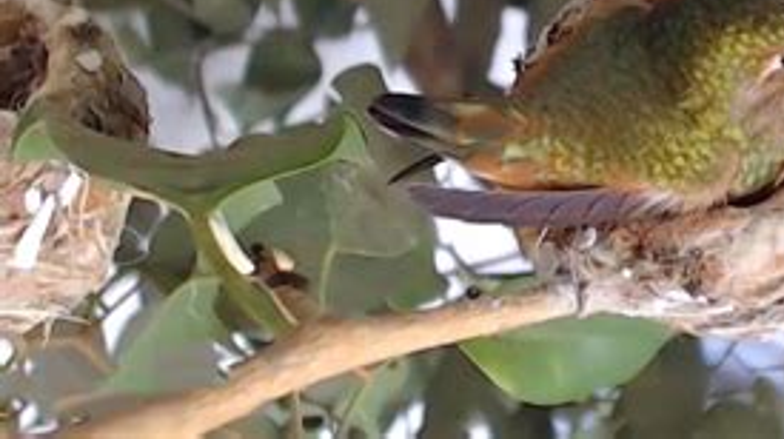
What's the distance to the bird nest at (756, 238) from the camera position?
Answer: That's 39.8 cm.
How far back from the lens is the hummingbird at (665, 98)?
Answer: About 40.0 cm from the camera.
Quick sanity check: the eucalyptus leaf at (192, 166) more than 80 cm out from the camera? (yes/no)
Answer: no
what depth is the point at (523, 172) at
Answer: Close to 39.1 cm.
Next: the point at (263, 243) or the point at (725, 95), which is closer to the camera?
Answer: I'd say the point at (725, 95).
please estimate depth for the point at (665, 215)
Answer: Depth: 39.7 cm.
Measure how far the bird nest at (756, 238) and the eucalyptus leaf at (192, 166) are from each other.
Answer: roughly 7.3 cm
